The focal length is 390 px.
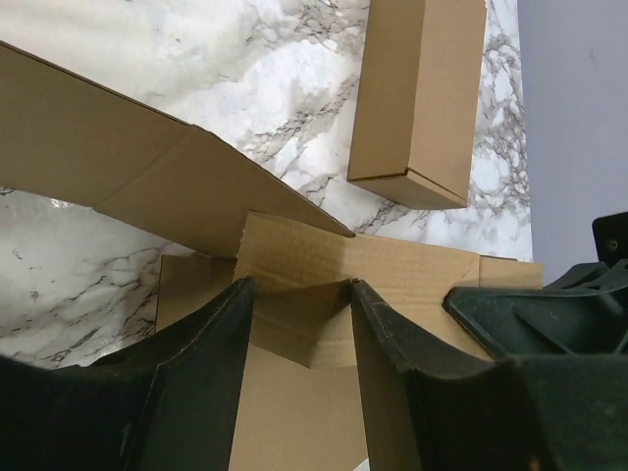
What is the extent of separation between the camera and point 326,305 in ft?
0.485

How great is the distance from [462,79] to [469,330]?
20.1cm

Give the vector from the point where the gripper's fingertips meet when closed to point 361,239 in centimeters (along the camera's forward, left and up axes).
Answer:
(0.3, -2.4, 1.9)

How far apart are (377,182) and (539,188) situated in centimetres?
42.1

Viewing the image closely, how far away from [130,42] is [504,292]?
0.735 ft

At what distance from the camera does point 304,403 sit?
0.261 metres

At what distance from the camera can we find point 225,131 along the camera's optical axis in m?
0.216

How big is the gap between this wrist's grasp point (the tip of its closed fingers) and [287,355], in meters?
0.027

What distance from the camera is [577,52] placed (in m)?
0.511

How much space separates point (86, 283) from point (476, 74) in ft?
1.040

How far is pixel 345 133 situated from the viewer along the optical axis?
0.931 feet

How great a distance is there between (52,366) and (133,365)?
125 mm

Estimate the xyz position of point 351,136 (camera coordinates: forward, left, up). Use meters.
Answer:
(0.288, -0.026, 0.077)

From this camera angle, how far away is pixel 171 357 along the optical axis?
76mm

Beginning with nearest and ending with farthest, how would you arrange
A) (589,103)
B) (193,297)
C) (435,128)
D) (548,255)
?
1. (193,297)
2. (435,128)
3. (589,103)
4. (548,255)

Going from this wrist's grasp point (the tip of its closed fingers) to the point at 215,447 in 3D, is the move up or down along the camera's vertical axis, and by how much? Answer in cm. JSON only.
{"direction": "down", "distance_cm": 3.3}

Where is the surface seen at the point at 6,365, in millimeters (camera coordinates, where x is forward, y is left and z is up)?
(36, 30, -12)

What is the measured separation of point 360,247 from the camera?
0.153 meters

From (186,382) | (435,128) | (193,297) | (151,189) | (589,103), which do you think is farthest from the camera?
(589,103)

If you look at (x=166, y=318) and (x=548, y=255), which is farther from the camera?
(x=548, y=255)

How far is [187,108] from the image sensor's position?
20.0 cm

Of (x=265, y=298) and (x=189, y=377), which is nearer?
(x=189, y=377)

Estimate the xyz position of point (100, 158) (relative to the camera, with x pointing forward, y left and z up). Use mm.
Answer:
(121, 69, 26)

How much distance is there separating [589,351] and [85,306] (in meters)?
0.252

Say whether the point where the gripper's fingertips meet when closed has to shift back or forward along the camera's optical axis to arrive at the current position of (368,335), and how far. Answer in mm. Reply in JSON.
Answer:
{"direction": "back", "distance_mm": 52}

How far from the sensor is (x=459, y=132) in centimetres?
29.5

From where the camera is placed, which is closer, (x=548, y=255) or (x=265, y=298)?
(x=265, y=298)
